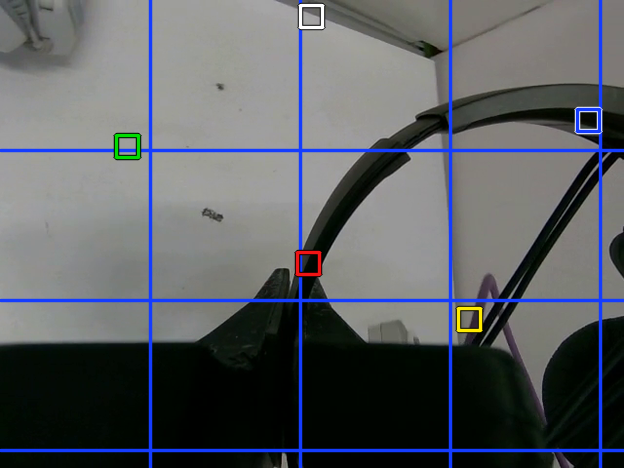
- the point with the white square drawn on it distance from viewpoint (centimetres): 60.2
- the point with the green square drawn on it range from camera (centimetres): 41.8
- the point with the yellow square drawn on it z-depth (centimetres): 83.2
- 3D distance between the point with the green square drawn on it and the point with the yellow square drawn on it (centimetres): 74.0
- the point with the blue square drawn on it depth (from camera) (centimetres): 8.6
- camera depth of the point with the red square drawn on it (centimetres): 9.6
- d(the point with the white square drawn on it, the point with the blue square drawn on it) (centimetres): 61.3
